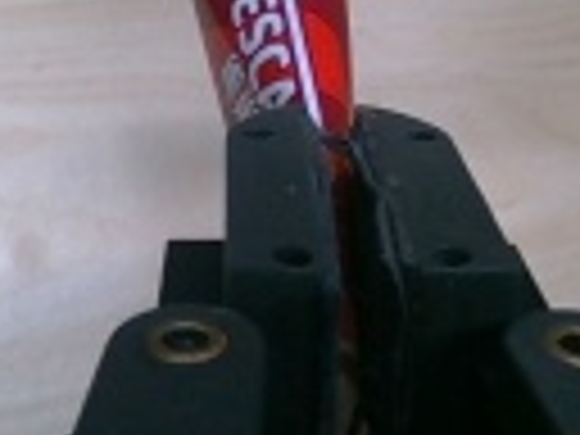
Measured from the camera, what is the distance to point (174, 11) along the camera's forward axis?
19.4cm

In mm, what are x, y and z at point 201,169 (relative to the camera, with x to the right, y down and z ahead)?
(-16, -9, 177)

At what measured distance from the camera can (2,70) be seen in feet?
0.593

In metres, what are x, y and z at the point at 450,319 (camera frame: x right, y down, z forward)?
(0.013, 0.008, 0.079)

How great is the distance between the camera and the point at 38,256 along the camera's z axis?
16.4 centimetres

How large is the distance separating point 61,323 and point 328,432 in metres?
0.086

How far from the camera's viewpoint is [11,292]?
16.0 cm

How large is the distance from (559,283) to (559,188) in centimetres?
2.0

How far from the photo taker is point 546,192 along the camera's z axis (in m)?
0.185

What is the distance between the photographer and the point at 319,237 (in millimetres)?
85

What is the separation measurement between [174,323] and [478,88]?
133 mm

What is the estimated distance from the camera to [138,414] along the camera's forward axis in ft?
0.214

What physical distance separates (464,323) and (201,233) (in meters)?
0.096

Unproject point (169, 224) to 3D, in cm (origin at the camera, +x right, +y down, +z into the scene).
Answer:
(-2.1, 0.1, 17.1)

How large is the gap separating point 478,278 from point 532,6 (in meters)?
0.144

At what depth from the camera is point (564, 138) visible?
0.632 feet

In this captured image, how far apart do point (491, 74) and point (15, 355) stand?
0.349 feet

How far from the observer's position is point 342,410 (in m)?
0.093
